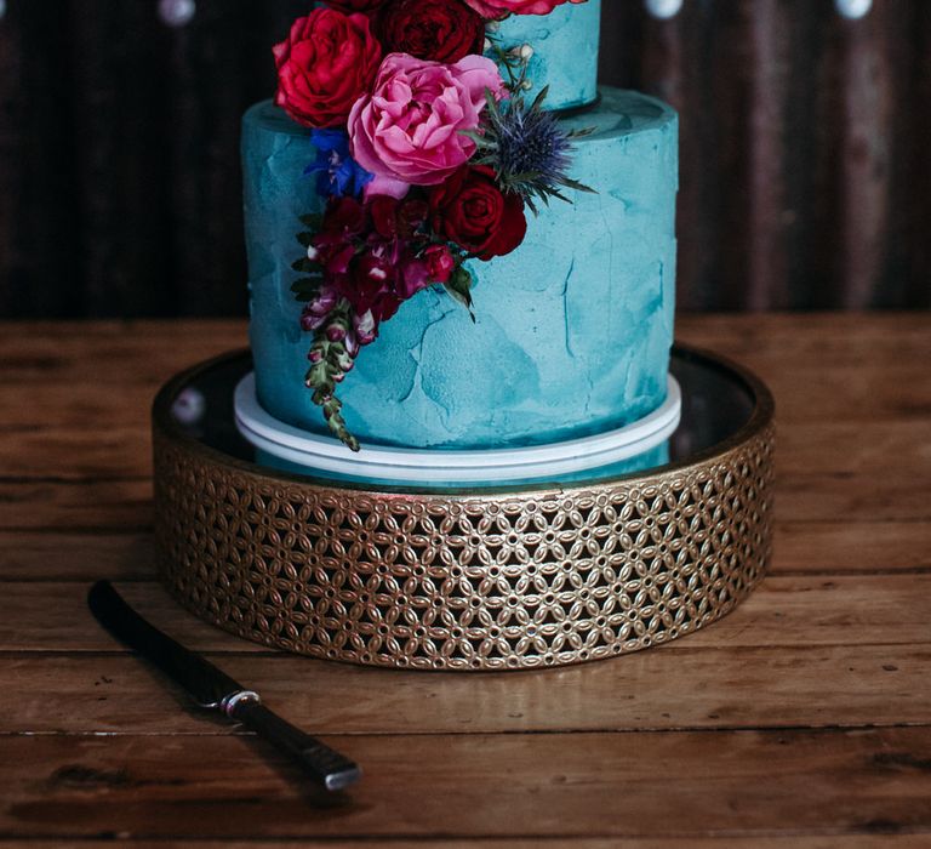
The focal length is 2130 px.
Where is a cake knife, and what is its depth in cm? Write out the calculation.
Position in the image: (218, 688)
Opposite edges: (87, 596), (352, 782)
Apparent size = √((352 - 87)² + (782 - 596)²) = 324 px
Physical size ≈ 17.5 cm
Depth = focal length · physical size / apparent size = 2130 · 17.5 / 324 = 115.0 cm
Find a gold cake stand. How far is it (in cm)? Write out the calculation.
Position in the image: (463, 541)
Opposite edges: (158, 546), (769, 536)
Apparent size = √((769 - 158)² + (546 - 536)²) = 611 px
Physical size ≈ 34.6 cm
Depth = focal length · physical size / apparent size = 2130 · 34.6 / 611 = 120.6 cm
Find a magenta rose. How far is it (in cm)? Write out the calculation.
Position in the image: (421, 119)
Opposite edges: (364, 167), (490, 60)
Apparent size = √((490 - 364)² + (167 - 60)²) = 165 px
Physical size ≈ 8.7 cm
Depth = focal length · physical size / apparent size = 2130 · 8.7 / 165 = 112.3 cm
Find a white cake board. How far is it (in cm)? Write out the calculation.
Position in the image: (452, 460)
Opposite edges: (238, 427), (667, 438)
Apparent size = √((667 - 238)² + (438 - 427)²) = 429 px
Physical size ≈ 24.7 cm
Depth = focal length · physical size / apparent size = 2130 · 24.7 / 429 = 122.6 cm
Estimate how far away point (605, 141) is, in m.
1.20
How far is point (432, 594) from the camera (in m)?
1.19
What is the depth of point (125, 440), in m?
1.61
